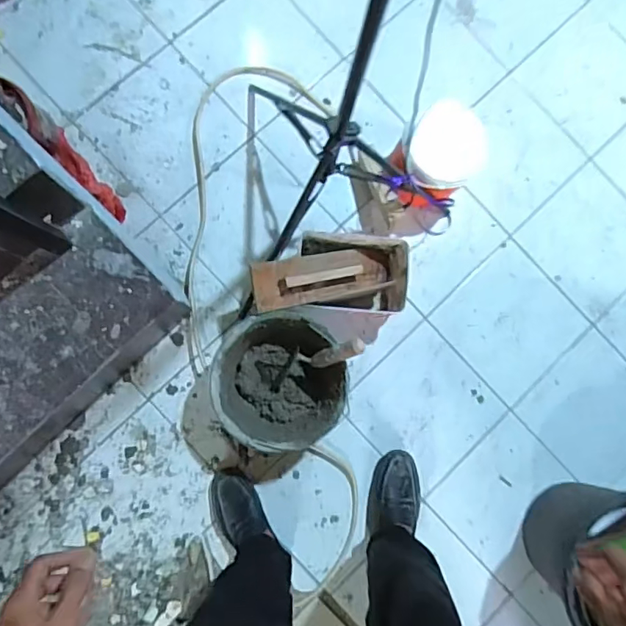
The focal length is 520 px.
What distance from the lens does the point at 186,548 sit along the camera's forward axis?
1166mm

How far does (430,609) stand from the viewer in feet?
2.231

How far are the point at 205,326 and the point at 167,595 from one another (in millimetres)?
596

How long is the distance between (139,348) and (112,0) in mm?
845

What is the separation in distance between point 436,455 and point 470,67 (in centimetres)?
99.2

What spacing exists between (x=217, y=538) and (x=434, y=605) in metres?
0.620

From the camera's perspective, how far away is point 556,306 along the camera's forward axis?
4.192ft

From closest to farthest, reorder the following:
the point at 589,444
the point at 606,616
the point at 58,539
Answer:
the point at 606,616
the point at 58,539
the point at 589,444

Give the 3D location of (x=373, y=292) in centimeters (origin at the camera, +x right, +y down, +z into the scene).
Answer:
(14.1, -4.7, 121.0)

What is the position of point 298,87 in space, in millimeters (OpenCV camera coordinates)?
(-35, -556, 1281)

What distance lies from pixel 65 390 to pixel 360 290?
25.13 inches

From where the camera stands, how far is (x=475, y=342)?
1.252 metres

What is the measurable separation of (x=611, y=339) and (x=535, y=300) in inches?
8.77

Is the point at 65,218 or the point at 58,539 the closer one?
the point at 65,218

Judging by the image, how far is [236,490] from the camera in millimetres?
1123

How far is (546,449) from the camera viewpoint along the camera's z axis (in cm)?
123.4

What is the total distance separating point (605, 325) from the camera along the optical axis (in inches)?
51.02

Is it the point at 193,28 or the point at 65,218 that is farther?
the point at 193,28

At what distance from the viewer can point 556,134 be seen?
1.325 meters

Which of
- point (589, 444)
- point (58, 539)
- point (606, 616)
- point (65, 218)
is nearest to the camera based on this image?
point (606, 616)

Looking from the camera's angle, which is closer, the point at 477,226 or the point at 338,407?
the point at 338,407

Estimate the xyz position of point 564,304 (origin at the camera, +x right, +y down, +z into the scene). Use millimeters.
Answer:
(617, -21, 1277)

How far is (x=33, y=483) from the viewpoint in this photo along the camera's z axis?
1142 mm
